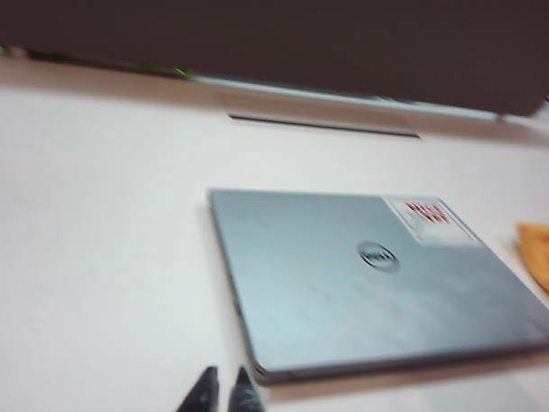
the round dark logo near (374, 253) left or right of hand = right
TCP advance needed to reach the round dark logo near (374, 253) (m) = 0.299
